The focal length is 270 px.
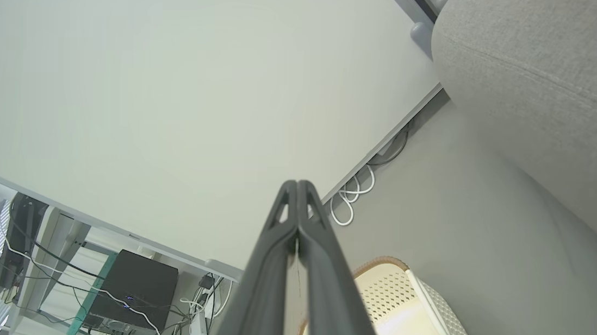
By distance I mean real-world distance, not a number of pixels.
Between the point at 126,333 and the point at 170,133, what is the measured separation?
156.1 cm

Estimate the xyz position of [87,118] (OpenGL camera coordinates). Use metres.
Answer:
(-0.503, 0.119, -0.625)

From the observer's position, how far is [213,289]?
126.7 cm

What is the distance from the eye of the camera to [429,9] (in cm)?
59.4

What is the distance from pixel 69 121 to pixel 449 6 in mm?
807

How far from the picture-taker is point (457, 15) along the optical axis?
32.4 cm

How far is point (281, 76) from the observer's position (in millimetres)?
628

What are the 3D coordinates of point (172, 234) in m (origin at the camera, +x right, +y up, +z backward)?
(-0.408, -0.217, -0.850)

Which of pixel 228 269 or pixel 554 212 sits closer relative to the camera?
pixel 554 212

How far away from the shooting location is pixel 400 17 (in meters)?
0.592

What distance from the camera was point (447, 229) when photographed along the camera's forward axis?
0.553 m

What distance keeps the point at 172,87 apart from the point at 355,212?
1.964 ft

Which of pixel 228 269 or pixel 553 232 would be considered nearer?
pixel 553 232

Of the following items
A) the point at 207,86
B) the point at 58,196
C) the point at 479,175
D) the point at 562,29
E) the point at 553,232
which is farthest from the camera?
the point at 58,196

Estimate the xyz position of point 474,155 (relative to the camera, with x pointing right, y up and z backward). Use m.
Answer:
(0.397, 0.029, -0.589)

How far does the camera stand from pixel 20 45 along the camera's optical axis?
0.527 m

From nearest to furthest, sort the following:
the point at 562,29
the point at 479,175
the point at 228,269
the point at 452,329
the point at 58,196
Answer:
1. the point at 562,29
2. the point at 452,329
3. the point at 479,175
4. the point at 58,196
5. the point at 228,269

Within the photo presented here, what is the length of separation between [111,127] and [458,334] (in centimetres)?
81.4

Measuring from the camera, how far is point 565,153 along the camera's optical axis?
0.202 m

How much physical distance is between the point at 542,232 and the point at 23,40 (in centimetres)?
104.6

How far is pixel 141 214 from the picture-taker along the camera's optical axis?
79.3 cm

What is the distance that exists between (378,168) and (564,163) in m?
0.623

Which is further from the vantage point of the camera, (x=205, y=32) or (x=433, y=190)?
(x=433, y=190)
